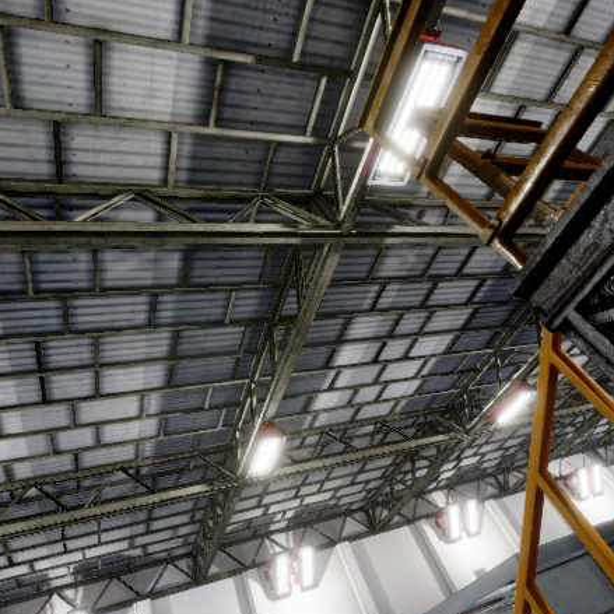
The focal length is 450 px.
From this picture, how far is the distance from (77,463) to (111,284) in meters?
5.43

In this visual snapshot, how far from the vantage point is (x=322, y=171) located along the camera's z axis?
22.5 feet

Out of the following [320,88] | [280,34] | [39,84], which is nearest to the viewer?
[39,84]

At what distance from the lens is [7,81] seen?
445 cm

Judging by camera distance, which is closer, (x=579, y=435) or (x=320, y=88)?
(x=320, y=88)

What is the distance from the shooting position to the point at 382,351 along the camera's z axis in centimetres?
1165

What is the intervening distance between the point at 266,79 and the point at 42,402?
7.11 m

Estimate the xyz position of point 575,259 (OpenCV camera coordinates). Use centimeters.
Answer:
(78, -15, 141)

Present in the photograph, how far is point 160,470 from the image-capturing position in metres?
11.7

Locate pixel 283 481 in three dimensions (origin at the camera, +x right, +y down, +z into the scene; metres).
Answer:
(-0.89, 5.82, 15.26)

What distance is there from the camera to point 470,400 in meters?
16.0

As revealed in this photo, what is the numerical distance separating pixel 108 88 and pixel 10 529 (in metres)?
9.15

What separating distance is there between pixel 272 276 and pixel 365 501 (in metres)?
15.0

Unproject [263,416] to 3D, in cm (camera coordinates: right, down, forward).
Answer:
(-97, 229, 956)

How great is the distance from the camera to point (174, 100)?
17.6 ft

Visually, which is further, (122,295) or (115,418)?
(115,418)

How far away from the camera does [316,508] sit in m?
18.4

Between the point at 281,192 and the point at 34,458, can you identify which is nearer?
the point at 281,192

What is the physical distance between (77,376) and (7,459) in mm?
2937

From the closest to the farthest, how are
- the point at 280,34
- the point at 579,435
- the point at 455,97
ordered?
the point at 455,97 < the point at 280,34 < the point at 579,435

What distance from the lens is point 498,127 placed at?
274cm

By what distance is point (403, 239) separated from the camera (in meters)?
7.12

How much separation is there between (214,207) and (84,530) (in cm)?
1108
